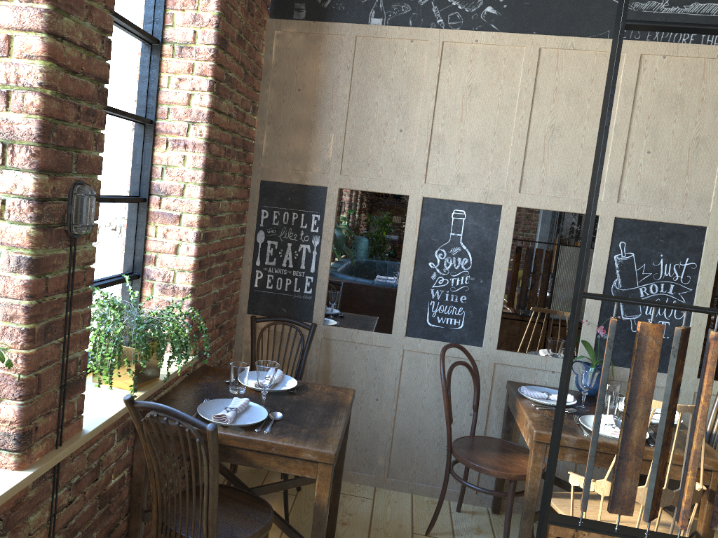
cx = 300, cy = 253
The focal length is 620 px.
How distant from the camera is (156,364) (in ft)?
7.80

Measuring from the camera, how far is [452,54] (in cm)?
323

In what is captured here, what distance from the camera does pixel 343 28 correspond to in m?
3.31

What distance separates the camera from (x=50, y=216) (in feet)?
5.15

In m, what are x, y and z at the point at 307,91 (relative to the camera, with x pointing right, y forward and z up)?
(0.04, 3.38, 0.89)

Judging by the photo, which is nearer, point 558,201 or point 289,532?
point 289,532

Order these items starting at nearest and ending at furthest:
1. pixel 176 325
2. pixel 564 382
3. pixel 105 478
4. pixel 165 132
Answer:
pixel 564 382 < pixel 105 478 < pixel 176 325 < pixel 165 132

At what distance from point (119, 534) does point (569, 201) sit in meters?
2.59

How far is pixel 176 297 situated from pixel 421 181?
144cm

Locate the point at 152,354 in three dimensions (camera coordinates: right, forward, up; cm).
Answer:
(-56, 234, -39)

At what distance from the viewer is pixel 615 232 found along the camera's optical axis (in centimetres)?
316

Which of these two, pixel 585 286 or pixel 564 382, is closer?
pixel 564 382

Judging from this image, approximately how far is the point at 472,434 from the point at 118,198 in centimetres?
212

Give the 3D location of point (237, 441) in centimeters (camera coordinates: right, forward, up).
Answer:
(-22, 219, -67)

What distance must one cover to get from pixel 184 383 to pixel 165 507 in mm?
696

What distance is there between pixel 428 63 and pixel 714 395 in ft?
7.36

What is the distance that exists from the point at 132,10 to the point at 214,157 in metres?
0.70

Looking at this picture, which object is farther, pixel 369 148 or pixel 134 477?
pixel 369 148

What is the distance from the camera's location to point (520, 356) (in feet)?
10.8

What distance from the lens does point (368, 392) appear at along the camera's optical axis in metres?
3.45

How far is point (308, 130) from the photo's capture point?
134 inches

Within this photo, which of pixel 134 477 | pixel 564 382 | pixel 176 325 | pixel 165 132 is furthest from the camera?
pixel 165 132

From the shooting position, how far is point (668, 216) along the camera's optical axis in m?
3.10
